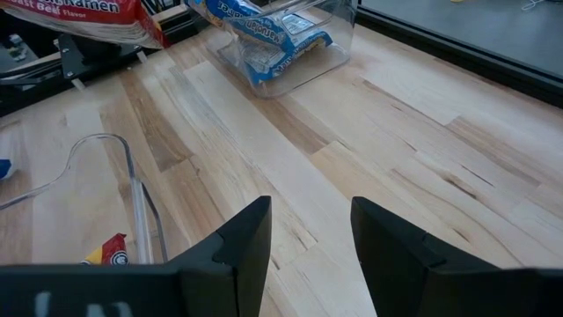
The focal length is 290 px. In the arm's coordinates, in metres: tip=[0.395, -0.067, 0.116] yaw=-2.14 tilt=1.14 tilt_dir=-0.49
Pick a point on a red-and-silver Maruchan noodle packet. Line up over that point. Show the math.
Red-and-silver Maruchan noodle packet: at (114, 21)
Spot straight below the gripper: (331, 308)
Offset right in the picture ~ -0.158 m
Offset up in the picture ~ 0.203 m
Picture right, in the arm's axes = (cos(yaw), sin(yaw)) = (cos(-2.14), sin(-2.14)) = (-0.539, -0.842)
Picture up, in the arm's axes = (-sin(yaw), cos(yaw)) = (0.842, -0.539)
Move = offset right * picture right + offset up * picture up = -0.158 * (-0.539, -0.842) + 0.203 * (0.842, -0.539) = (0.256, 0.024) m
Target = tip + move = (0.395, -0.067) + (0.256, 0.024) = (0.651, -0.043) m
Distance to move = sqrt(0.256**2 + 0.024**2) = 0.257 m
Lined up before moving (within 0.02 m)? 0.257 >= 0.02, so no
